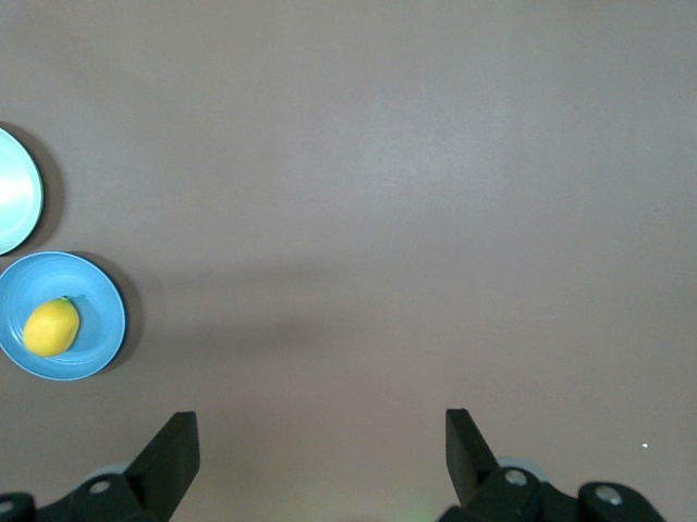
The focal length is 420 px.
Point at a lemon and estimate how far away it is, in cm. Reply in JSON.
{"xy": [51, 325], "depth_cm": 58.1}
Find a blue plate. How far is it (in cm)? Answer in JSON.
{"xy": [45, 276], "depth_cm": 62.4}
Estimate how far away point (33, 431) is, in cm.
66.6
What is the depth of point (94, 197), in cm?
61.8
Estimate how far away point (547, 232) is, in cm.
63.0
